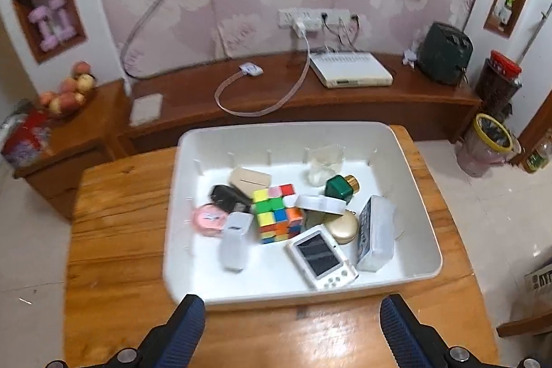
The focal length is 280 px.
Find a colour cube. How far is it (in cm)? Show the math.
Location: (278, 222)
Edge pixels: (272, 186), (284, 240)
Apparent size = √((284 − 272)² + (240 − 186)²) = 55 px
Actual size ≈ 7.2 cm
Depth = focal length × actual size / apparent size = 280 × 7.2 / 55 = 36.7 cm
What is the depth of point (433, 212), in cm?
41.8
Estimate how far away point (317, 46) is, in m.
1.140
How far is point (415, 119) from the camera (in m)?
1.206
